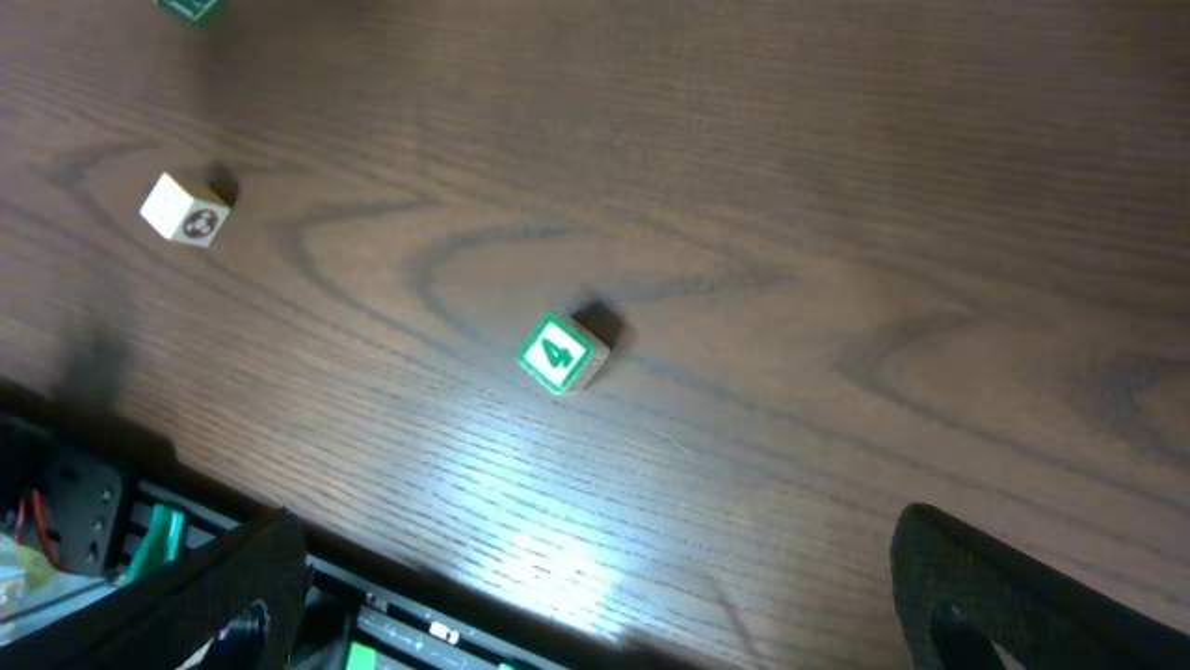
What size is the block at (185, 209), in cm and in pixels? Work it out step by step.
Actual span ≈ 3.8 cm
Endpoints: (168, 239), (200, 185)
Span in pixels = √((200 - 168)² + (239 - 185)²) = 63 px
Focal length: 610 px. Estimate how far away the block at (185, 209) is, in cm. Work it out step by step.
Distance from the camera = focal length × actual span / span in pixels = 610 × 3.8 / 63 = 36.8 cm
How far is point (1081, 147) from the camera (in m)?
0.25
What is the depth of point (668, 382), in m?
0.30
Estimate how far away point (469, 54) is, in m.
0.34
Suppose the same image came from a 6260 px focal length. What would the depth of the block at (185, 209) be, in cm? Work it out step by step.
Distance from the camera = focal length × actual span / span in pixels = 6260 × 3.8 / 63 = 377.6 cm
